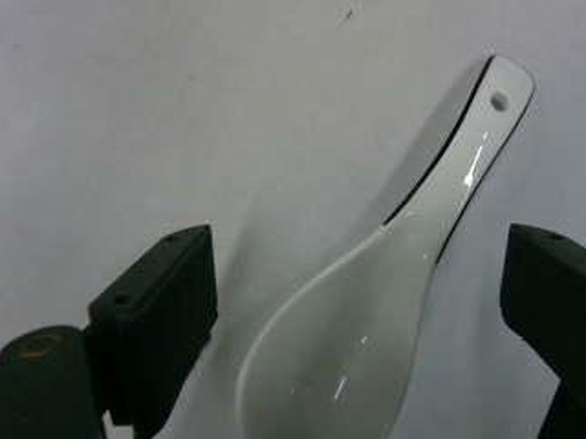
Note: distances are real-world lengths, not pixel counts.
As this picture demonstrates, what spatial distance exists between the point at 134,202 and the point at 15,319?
1.84 inches

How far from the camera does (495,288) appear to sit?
0.118 m

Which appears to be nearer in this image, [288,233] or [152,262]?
[152,262]

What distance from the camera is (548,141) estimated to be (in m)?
0.120

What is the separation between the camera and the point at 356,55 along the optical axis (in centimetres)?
12.3

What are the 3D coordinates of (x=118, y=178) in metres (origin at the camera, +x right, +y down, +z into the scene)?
(-0.051, -0.012, 0.122)

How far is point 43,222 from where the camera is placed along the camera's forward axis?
0.122 m

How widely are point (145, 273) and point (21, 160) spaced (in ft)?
0.244

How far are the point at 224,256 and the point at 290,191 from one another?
0.091ft

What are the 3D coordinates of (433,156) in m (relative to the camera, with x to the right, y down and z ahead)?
(0.044, -0.020, 0.121)

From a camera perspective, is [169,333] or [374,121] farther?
[374,121]

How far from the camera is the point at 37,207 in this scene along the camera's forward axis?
0.401 feet

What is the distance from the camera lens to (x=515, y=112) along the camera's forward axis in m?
0.112

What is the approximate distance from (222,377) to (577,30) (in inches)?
6.22

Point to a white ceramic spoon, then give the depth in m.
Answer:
(370, 311), 0.110 m

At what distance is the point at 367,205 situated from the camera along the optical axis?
0.120 metres

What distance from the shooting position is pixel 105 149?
0.404 feet
